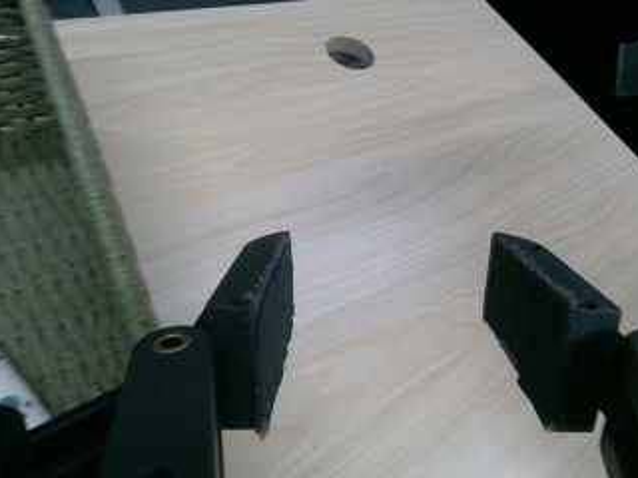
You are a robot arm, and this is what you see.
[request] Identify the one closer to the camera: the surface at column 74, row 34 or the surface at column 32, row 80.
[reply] the surface at column 32, row 80
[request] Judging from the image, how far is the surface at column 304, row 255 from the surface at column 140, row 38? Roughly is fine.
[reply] 24 centimeters
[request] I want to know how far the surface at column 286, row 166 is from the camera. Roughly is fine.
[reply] 34 centimeters
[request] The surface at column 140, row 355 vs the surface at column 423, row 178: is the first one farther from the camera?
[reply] no
